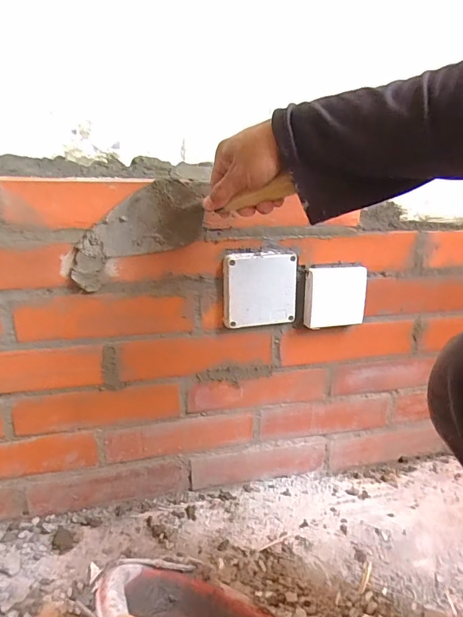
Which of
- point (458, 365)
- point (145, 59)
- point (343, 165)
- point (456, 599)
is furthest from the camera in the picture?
point (456, 599)

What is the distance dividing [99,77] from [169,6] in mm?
139

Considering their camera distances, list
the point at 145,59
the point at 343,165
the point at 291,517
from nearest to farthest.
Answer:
1. the point at 343,165
2. the point at 145,59
3. the point at 291,517

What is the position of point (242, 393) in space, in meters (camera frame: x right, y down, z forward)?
(0.016, 0.131, 0.635)

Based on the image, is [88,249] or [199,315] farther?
[199,315]

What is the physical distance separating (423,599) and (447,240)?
0.489 meters

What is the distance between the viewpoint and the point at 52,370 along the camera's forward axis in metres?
0.548

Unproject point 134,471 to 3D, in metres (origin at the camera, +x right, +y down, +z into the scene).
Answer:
(-0.149, 0.249, 0.629)

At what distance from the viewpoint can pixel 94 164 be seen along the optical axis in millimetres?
519

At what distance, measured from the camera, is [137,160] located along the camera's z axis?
1.727ft

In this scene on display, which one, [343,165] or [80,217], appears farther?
[80,217]

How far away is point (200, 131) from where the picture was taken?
1.693 feet

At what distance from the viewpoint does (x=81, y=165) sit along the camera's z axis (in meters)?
0.516

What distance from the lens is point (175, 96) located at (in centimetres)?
47.5

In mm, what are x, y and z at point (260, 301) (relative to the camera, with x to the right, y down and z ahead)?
(42, -10, 582)

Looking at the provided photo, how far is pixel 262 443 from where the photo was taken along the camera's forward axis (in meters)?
0.675

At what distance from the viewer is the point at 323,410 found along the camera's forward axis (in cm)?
68.5

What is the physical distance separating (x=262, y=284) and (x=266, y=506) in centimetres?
34.8

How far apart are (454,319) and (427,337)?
2.19 inches

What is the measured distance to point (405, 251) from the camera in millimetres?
625

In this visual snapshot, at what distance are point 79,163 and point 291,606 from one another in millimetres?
588

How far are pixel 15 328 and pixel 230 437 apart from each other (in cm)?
35.2

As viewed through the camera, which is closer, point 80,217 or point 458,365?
point 458,365
